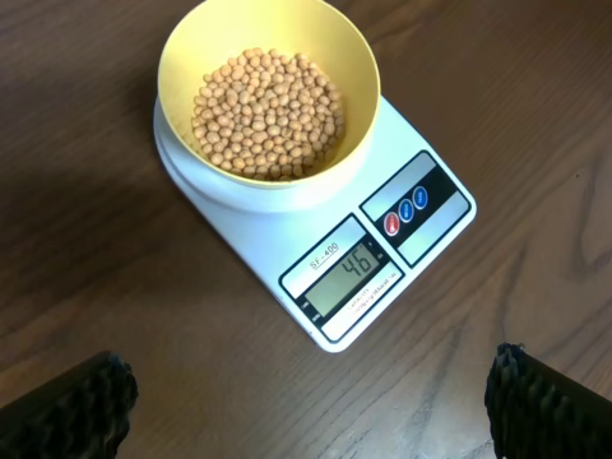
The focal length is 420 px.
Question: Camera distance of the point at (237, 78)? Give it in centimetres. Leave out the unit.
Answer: 25.9

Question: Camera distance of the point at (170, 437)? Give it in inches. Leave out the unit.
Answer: 9.8

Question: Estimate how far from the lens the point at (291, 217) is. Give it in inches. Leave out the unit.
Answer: 10.5

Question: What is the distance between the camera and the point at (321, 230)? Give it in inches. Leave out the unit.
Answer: 10.6

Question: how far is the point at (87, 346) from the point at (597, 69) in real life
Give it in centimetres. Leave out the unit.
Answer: 45.8

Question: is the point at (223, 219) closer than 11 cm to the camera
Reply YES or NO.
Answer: NO

